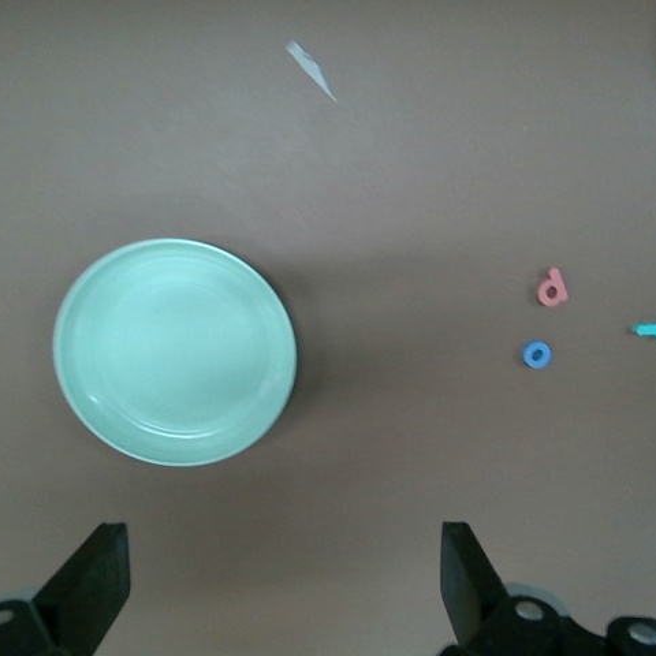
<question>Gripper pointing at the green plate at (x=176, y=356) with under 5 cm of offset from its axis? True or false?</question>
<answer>False</answer>
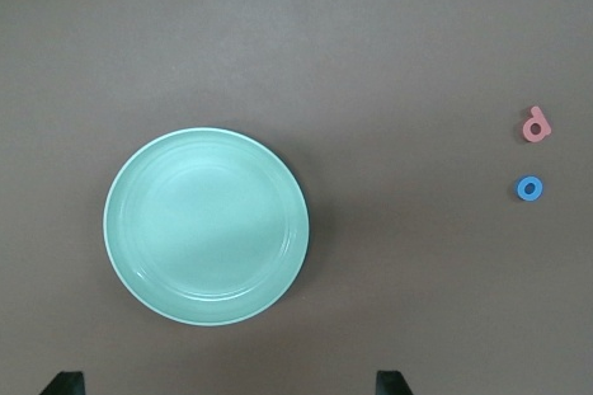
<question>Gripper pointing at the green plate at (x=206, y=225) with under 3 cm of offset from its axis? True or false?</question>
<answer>False</answer>
